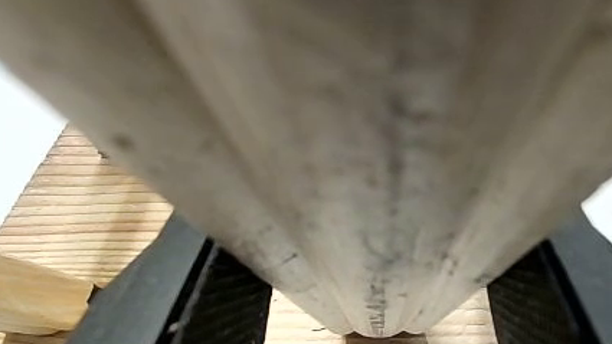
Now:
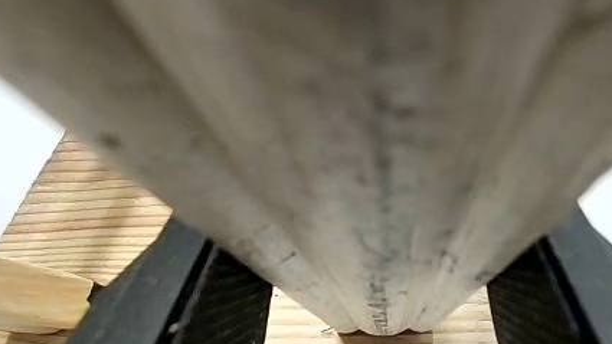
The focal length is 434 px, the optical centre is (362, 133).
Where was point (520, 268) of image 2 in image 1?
on the gripper
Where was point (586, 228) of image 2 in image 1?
on the gripper
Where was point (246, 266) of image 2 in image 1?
on the gripper
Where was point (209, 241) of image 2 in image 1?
on the gripper
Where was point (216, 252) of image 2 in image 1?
on the gripper
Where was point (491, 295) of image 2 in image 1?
on the gripper
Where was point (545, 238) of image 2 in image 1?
on the gripper
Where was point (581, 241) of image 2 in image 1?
on the gripper
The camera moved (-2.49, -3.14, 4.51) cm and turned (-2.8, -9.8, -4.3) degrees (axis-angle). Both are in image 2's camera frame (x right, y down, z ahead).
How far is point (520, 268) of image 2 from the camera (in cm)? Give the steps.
Match in image 1: it moves with the camera, so can't triangulate
Depth ~ 7.0 cm
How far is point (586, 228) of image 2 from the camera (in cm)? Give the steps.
Match in image 1: it moves with the camera, so can't triangulate
Depth ~ 6.7 cm
